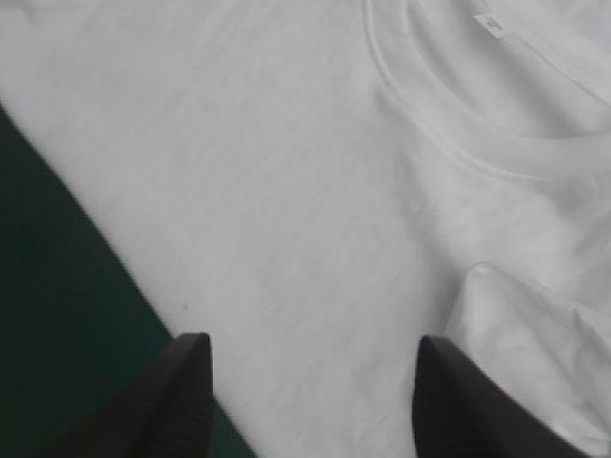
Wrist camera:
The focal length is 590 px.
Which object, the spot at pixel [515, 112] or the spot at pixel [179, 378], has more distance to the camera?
The spot at pixel [515, 112]
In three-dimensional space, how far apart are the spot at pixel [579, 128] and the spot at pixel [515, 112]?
Roughly 3.0 cm
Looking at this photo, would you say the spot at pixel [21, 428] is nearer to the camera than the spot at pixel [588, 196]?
No
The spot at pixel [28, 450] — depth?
Roughly 32.3 cm
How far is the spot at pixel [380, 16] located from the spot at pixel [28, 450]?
Roughly 29.5 cm
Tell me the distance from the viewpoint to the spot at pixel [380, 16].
Roughly 30.6 cm
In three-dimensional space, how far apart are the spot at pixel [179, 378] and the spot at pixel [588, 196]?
Roughly 23.9 cm
